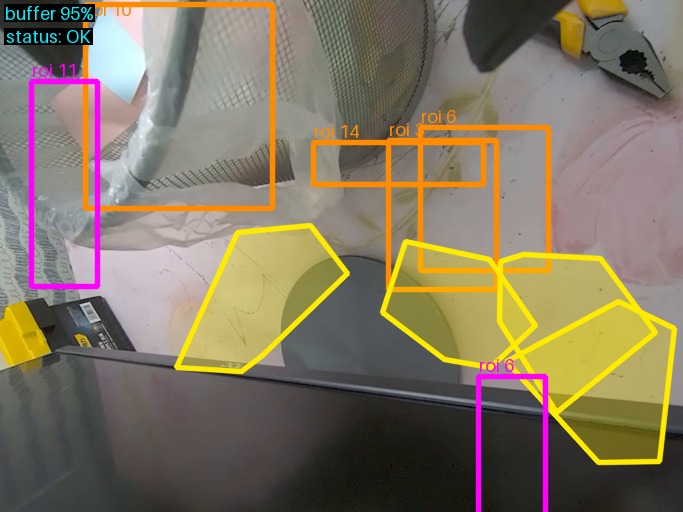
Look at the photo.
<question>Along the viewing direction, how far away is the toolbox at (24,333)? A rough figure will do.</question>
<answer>~54 cm</answer>
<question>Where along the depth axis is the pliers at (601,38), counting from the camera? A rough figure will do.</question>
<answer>~29 cm</answer>
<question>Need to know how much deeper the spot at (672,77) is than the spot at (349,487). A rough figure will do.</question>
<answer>~15 cm</answer>
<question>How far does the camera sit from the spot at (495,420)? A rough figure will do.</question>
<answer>~17 cm</answer>
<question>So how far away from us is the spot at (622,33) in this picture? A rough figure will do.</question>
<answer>~29 cm</answer>
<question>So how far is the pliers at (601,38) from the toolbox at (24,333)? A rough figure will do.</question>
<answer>~72 cm</answer>
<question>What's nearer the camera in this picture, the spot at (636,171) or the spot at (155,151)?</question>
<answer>The spot at (155,151)</answer>
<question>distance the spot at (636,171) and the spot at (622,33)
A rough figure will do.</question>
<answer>~8 cm</answer>
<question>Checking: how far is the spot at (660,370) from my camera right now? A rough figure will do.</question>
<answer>~31 cm</answer>
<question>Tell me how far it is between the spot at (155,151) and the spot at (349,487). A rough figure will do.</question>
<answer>~13 cm</answer>
